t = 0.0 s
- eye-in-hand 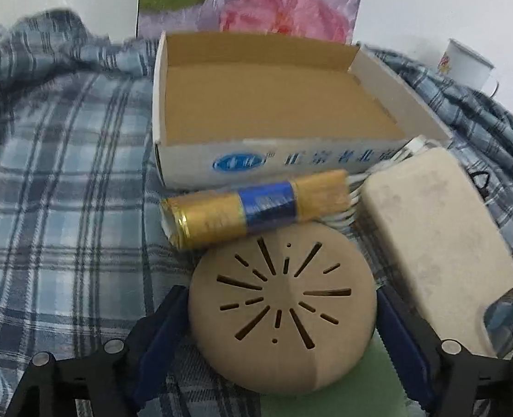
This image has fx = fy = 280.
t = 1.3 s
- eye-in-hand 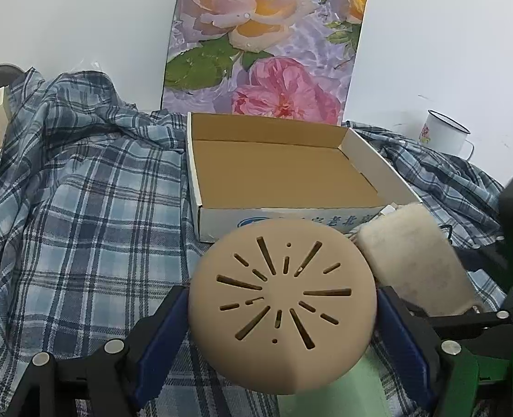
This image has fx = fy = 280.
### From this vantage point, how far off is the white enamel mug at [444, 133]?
450 mm

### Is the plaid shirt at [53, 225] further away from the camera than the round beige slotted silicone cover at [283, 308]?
Yep

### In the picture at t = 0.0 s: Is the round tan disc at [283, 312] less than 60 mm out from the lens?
Nope

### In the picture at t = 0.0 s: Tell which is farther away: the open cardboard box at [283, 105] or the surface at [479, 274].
The open cardboard box at [283, 105]

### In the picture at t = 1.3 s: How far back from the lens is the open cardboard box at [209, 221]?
210 mm

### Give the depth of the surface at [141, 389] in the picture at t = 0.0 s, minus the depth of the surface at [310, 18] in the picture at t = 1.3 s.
-292 mm

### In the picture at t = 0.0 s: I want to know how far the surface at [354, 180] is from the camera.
171 mm

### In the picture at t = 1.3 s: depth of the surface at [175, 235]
231 mm

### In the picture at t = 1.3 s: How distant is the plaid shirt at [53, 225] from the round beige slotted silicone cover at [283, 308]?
211 mm

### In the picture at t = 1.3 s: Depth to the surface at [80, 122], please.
288 mm

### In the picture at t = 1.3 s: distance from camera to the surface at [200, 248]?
218 mm

